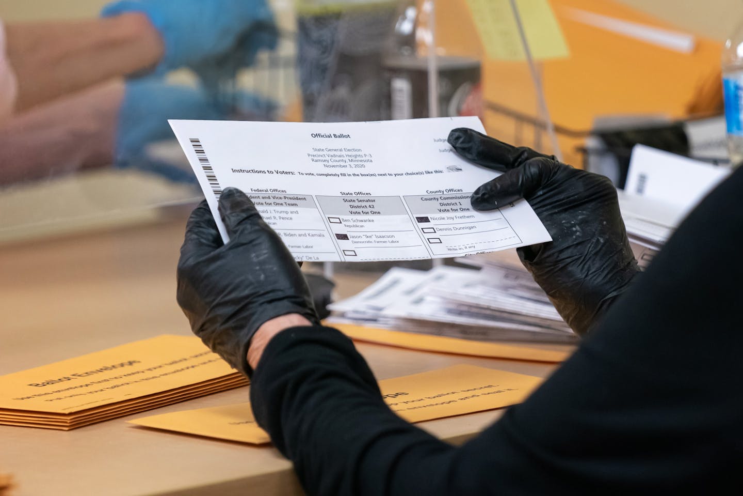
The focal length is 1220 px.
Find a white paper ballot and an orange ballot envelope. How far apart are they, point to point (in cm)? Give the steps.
White paper ballot: pixel (357, 186), depth: about 74.1 cm
Orange ballot envelope: pixel (396, 394), depth: about 73.0 cm
Difference in the image plane: about 12.8 cm
Depth difference = 74.1 - 73.0 = 1.1 cm
Distance = sqrt(difference in the image plane^2 + depth difference^2) = sqrt(12.8^2 + 1.1^2) = 12.8 cm
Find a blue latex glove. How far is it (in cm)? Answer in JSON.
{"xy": [155, 117], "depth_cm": 122.0}
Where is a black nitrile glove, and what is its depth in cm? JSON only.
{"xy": [566, 218], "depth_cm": 78.9}
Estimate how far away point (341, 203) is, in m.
0.731
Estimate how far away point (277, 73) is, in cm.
134.5
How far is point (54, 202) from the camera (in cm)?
115.2
